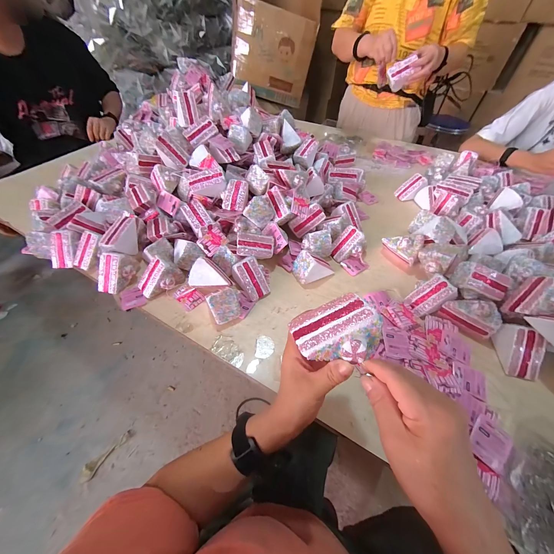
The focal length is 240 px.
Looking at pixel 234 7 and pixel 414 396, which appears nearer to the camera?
pixel 414 396

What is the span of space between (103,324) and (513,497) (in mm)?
1453

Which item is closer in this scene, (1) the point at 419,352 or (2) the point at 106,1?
(1) the point at 419,352

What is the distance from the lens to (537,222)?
0.61 metres

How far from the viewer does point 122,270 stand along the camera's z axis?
0.52 metres

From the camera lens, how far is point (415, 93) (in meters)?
0.92

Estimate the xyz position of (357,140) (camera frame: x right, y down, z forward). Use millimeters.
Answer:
(343, -584, 1008)

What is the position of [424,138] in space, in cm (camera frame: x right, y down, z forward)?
(111.8, -104.5, 178.5)

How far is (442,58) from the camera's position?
28.26 inches

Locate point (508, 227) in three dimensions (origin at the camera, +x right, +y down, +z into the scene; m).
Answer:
(0.559, -0.119, 0.569)

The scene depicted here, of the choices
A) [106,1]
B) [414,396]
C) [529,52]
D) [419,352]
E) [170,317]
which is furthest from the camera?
[106,1]

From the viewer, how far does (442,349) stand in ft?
1.40

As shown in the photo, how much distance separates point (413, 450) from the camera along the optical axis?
0.563ft

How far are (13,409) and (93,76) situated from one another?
1387 mm

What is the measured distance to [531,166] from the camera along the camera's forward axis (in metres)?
0.81

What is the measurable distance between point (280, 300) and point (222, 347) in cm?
15.6

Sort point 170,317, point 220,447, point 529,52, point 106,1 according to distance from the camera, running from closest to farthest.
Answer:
1. point 220,447
2. point 170,317
3. point 529,52
4. point 106,1

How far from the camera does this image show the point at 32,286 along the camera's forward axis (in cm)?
123.4

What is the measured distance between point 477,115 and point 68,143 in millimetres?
2310

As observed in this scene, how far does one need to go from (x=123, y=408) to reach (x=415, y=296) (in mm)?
1154

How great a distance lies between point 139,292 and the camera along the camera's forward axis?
1.715 ft

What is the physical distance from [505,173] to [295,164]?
0.67 metres

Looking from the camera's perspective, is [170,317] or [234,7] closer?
[170,317]
